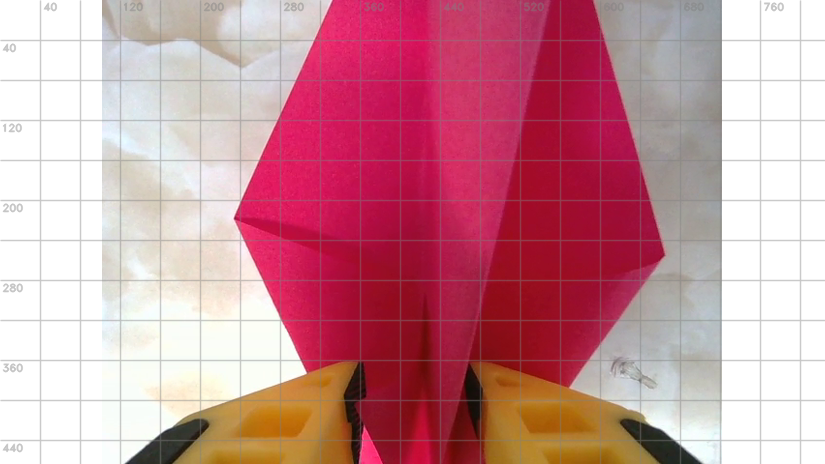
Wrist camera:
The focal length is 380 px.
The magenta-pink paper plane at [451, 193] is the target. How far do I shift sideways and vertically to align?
0.009 m right, 0.040 m up.
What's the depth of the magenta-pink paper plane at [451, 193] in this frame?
Approximately 0.097 m.
